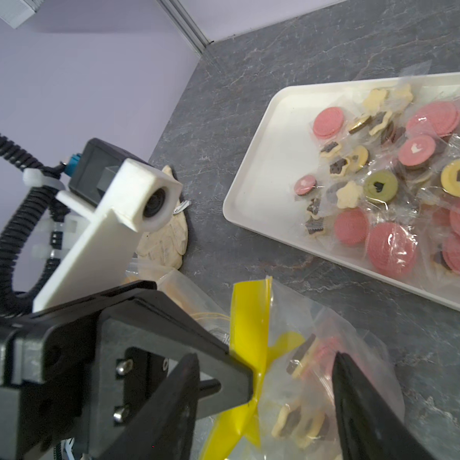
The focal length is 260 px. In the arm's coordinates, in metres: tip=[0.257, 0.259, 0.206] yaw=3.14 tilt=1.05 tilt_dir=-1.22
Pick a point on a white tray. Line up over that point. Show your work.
White tray: pixel (251, 199)
Going straight down, the gripper lands at: (373, 370)
Offset right in the image ≈ -0.135 m
Offset up in the image ≈ 0.217 m
Image right, in the arm's axes = (cos(yaw), sin(yaw)) = (cos(3.14), sin(3.14)) = (-1.000, 0.002)
Image up, in the arm's axes = (-sin(yaw), cos(yaw)) = (-0.002, -1.000)
Move = offset right · image right + offset up · image up = -0.135 · (-1.000, 0.002) + 0.217 · (-0.002, -1.000) = (0.135, -0.217) m
Target = tip + move = (0.257, 0.259) + (0.135, -0.217) = (0.392, 0.042) m
Length of the move = √(0.135² + (-0.217)²) = 0.256 m
Lined up before moving (within 0.02 m)? 0.256 ≥ 0.02, so no
